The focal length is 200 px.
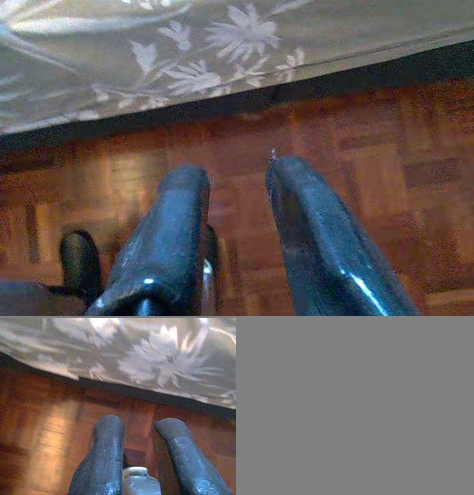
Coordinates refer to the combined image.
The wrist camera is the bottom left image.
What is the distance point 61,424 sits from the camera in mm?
661

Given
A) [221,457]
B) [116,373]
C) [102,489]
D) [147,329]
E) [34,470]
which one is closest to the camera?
[102,489]

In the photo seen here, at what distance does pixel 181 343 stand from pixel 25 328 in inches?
11.59

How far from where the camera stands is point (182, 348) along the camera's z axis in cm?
33.6

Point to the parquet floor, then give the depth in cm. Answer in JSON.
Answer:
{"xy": [32, 461], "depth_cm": 63.7}

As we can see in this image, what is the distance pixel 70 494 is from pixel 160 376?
411mm

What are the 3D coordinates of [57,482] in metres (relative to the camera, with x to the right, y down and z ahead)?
(-0.202, 0.252, 0.636)

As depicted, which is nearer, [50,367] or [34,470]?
[50,367]

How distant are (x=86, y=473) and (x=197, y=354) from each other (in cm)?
33.4

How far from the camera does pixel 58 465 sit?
0.643 metres

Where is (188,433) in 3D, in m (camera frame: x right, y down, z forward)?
(0.030, 0.012, 0.081)

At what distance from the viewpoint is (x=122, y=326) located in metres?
0.318

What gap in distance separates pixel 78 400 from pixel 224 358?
18.67 inches

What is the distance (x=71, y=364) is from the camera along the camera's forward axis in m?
0.487

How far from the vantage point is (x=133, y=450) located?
2.221 ft

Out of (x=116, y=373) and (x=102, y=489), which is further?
(x=116, y=373)

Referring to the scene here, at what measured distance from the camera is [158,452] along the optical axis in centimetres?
8.9

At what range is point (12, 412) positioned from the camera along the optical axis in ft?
2.145
